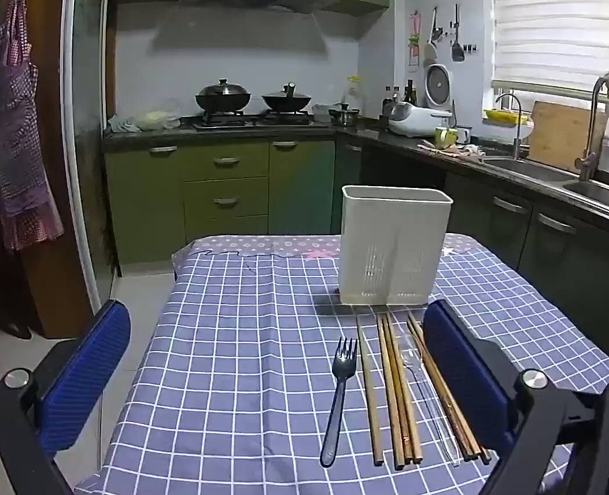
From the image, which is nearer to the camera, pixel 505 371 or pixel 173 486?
pixel 505 371

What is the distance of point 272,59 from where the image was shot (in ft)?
7.063

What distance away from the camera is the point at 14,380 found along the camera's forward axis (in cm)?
6.1

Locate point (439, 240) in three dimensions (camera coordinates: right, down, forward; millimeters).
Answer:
(183, -6, 459)

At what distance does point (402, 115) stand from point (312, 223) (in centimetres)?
84.2

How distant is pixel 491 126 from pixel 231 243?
1531 millimetres

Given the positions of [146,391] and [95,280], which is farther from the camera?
[95,280]

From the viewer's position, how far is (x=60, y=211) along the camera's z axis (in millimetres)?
1090

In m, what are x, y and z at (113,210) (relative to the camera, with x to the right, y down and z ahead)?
(-1.002, -0.177, 1.677)

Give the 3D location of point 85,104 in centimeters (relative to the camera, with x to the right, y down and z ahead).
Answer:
(-95.3, -60.3, 124.9)

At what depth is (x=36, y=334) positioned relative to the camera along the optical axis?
1282 mm

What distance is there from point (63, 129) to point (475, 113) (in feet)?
6.190

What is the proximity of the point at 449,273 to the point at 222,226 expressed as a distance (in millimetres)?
1543

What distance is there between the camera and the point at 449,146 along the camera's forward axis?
4.286 feet

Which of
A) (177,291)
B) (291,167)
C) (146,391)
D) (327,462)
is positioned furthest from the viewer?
(291,167)

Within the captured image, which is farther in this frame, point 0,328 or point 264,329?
point 0,328

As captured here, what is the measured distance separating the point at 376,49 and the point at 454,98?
77.3cm

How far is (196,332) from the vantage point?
16.78 inches

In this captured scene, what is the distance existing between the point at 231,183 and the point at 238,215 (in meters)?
0.192

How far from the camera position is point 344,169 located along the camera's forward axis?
6.374 ft

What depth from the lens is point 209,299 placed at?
0.497m

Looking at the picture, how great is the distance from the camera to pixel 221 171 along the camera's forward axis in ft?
5.943

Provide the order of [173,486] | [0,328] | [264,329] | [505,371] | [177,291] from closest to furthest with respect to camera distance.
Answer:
[505,371]
[173,486]
[264,329]
[177,291]
[0,328]
